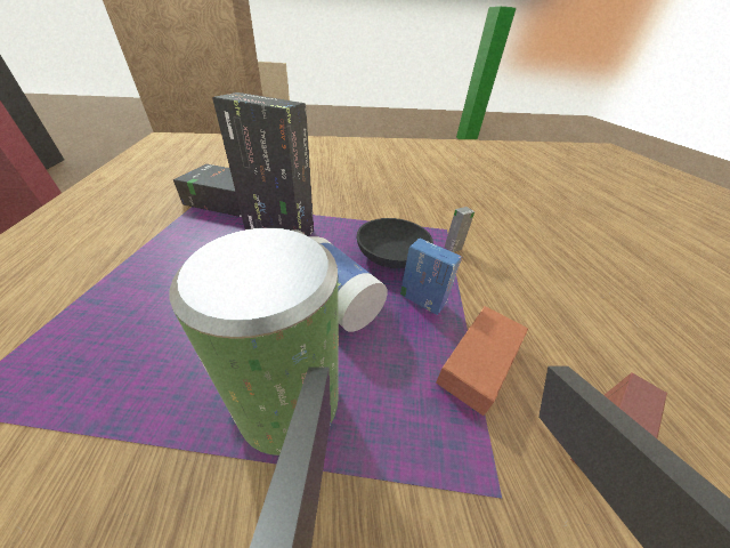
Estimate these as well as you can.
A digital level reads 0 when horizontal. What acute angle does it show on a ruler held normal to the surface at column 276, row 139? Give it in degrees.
0°.

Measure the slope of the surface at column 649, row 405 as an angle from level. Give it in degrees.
0°.

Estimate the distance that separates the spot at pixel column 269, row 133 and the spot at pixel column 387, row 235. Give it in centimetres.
16.7cm.

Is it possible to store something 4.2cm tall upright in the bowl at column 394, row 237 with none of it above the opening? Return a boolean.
False

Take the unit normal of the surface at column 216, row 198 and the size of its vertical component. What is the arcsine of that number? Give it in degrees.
0°.

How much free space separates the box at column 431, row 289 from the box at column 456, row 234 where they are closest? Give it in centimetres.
8.5cm.

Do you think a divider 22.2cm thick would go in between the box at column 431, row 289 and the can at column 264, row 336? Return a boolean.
False

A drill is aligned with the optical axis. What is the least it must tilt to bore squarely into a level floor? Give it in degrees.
50°.

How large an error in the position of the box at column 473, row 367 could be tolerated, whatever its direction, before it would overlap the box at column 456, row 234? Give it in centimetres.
10.7cm.

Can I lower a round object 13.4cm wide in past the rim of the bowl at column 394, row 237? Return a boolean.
False

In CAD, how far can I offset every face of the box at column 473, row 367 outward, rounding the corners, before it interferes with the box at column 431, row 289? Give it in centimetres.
3.1cm.

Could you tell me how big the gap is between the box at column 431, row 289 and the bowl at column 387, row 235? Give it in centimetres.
1.0cm.

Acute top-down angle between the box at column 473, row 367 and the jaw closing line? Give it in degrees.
51°.

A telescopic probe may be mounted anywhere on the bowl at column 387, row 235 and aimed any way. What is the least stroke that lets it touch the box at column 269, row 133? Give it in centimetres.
6.3cm.

